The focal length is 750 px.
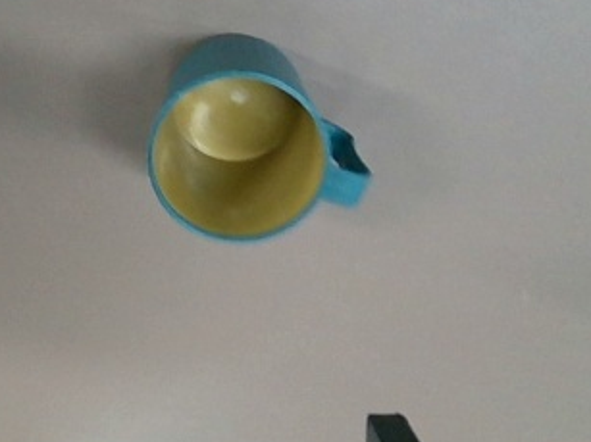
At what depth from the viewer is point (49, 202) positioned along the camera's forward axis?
1.403 feet

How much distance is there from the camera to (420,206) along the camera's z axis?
448 millimetres

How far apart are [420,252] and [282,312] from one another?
0.301 ft

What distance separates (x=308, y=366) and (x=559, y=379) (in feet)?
0.52

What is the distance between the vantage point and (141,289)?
0.46 metres

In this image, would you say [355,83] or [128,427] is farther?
[128,427]

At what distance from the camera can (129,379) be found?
488mm

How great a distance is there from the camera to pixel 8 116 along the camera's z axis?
1.319ft

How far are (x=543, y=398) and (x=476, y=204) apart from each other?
0.15m

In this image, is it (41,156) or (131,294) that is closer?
(41,156)

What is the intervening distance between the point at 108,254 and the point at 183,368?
0.09 metres

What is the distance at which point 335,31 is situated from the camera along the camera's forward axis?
0.40 metres

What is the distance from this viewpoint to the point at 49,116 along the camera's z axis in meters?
0.40

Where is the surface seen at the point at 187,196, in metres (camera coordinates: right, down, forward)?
(-0.054, -0.012, 0.365)

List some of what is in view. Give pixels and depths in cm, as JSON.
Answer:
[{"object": "cup", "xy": [241, 168], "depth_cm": 41.0}]

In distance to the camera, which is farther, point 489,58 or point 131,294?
point 131,294

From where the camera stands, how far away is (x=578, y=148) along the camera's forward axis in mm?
439

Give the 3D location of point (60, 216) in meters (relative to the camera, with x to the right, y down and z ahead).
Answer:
(-0.140, -0.003, 0.432)
